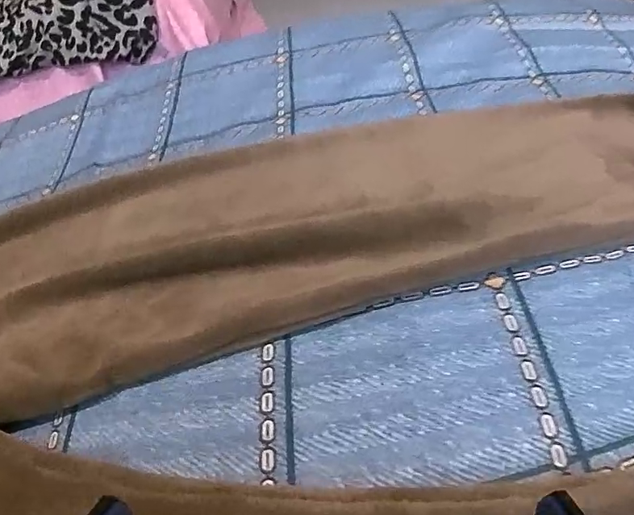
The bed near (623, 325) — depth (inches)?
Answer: 9.0 inches
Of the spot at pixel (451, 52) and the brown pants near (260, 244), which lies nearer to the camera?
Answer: the brown pants near (260, 244)
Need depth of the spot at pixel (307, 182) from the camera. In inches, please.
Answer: 14.2 inches
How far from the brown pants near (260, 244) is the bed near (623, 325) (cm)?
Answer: 21.7 centimetres
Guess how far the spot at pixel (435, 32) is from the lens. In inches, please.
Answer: 21.0 inches
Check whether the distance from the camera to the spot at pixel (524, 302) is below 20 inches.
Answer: yep
